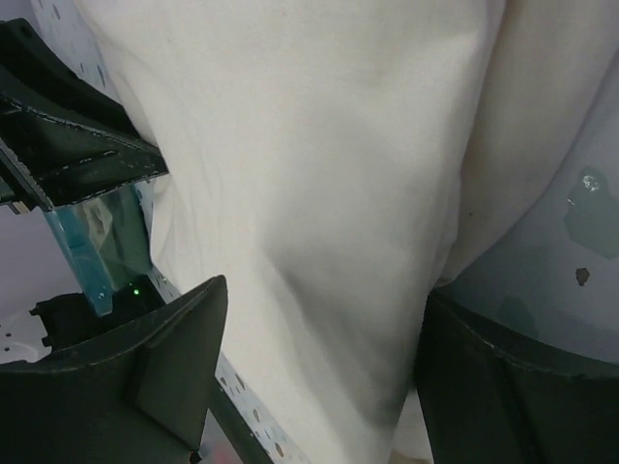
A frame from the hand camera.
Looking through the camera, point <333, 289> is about 13.1 cm away.
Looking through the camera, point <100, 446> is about 6.5 cm away.
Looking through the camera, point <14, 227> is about 69.5 cm away.
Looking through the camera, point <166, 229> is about 25.7 cm away.
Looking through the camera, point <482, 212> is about 11.4 cm away.
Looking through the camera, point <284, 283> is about 15.5 cm away.
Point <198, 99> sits 15.9 cm from the camera.
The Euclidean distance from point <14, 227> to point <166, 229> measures 63.3 cm.
